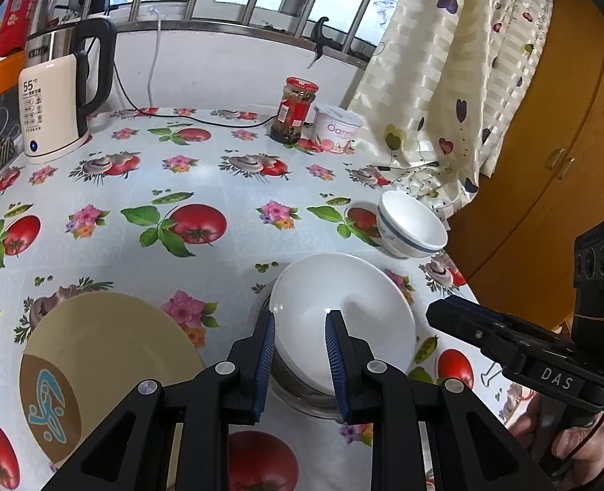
how far away is point (146, 316) from point (183, 242)
[A] 16 centimeters
[B] 11 centimeters
[B]
Tell me if point (146, 316) is nearer to the camera than 21 centimeters.
[A] Yes
[B] No
[A]
how far away is point (461, 79) from the camera in this shot
[A] 47 centimeters
[B] 10 centimeters
[C] 28 centimeters
[D] 16 centimeters
[A]
